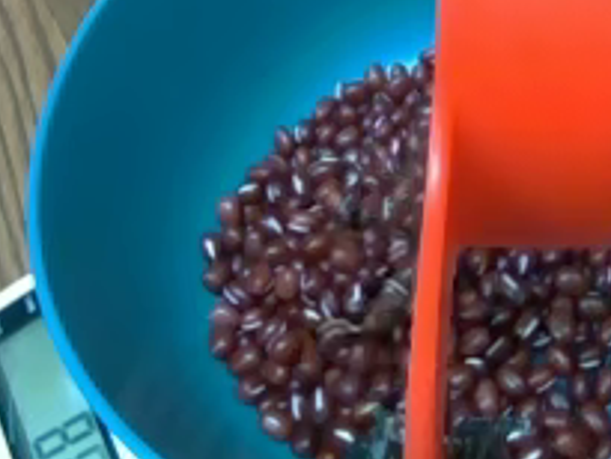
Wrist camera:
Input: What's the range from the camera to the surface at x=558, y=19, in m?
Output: About 0.092 m from the camera.
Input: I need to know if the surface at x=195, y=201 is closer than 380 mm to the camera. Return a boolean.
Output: true
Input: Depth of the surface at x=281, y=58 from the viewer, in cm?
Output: About 24.7 cm.
